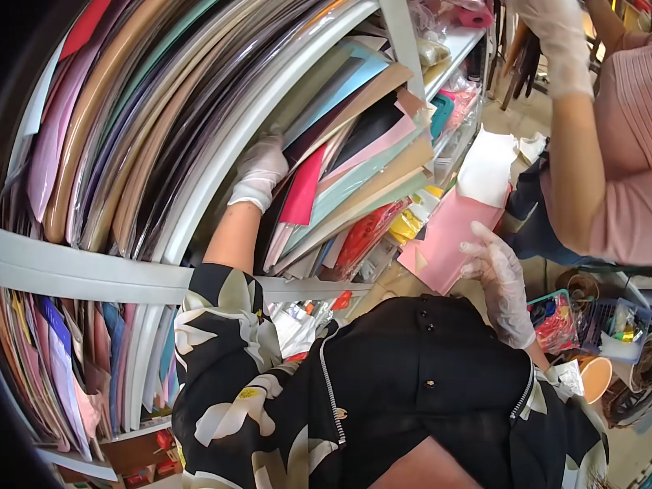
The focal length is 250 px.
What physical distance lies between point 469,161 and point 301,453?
135.1cm

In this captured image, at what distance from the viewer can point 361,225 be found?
0.85m

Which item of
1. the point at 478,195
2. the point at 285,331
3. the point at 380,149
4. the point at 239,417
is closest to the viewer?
the point at 239,417

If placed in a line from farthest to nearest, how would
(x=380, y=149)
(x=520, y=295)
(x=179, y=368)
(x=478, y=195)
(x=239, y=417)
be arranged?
(x=478, y=195) > (x=380, y=149) > (x=520, y=295) > (x=179, y=368) > (x=239, y=417)

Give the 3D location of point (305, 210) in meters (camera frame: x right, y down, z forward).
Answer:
(-0.039, -0.065, 0.473)

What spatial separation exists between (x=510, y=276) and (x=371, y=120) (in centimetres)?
38.2

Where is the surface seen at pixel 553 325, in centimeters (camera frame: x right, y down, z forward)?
(102.3, 38.1, 73.4)

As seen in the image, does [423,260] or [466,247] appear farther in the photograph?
[423,260]

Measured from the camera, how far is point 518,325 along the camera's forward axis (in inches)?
10.38

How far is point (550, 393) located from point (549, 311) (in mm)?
995

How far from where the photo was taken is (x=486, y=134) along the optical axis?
1.03m

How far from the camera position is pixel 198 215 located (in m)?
0.31

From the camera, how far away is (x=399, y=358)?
20.3 centimetres

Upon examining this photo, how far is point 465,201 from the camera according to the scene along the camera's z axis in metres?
1.14

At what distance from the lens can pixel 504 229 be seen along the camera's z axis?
1062 millimetres

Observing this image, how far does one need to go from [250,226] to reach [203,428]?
266 millimetres

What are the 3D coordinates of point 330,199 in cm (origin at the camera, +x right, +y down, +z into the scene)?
(0.8, -8.8, 48.6)

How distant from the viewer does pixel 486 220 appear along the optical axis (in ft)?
3.44

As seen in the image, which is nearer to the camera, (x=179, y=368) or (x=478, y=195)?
(x=179, y=368)

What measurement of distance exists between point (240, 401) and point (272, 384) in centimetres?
5.3

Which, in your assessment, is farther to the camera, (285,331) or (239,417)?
(285,331)

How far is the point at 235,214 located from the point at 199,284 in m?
0.11

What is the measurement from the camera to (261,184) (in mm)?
358
